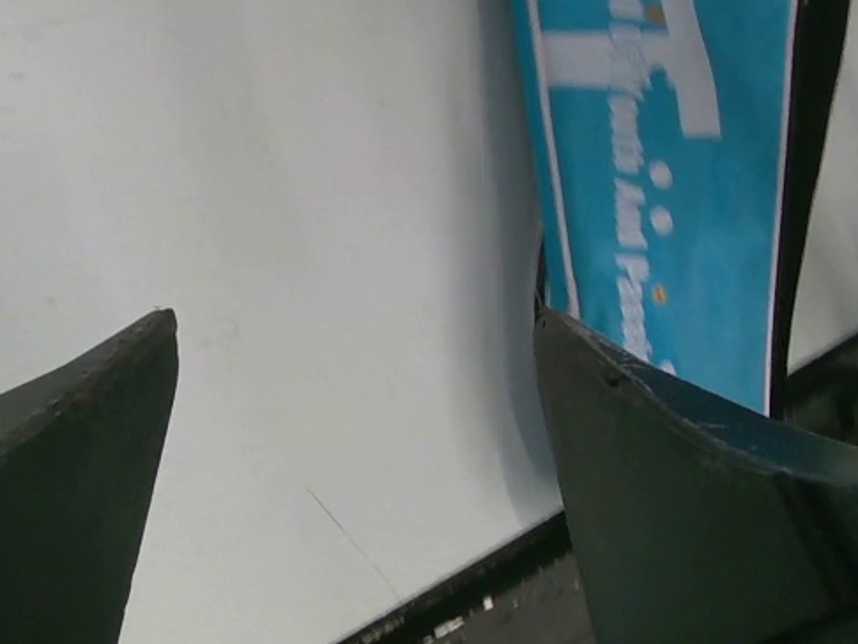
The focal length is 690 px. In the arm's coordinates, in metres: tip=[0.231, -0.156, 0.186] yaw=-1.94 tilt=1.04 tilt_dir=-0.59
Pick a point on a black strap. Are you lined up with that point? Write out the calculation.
Black strap: pixel (816, 52)
Going straight down, the gripper lands at: (227, 319)
Offset right in the image ≈ 0.381 m
Offset up in the image ≈ 0.172 m
Image right, in the arm's axes = (cos(yaw), sin(yaw)) = (cos(-1.94), sin(-1.94)) = (-0.361, -0.933)
Image up, in the arm's axes = (-sin(yaw), cos(yaw)) = (0.933, -0.361)
Move = offset right · image right + offset up · image up = 0.381 · (-0.361, -0.933) + 0.172 · (0.933, -0.361) = (0.023, -0.418) m
Target = tip + move = (0.231, -0.156) + (0.023, -0.418) = (0.254, -0.574) m
Length of the move = √(0.023² + (-0.418)²) = 0.419 m
Lined up (within 0.02 m)? 0.419 ≥ 0.02, so no
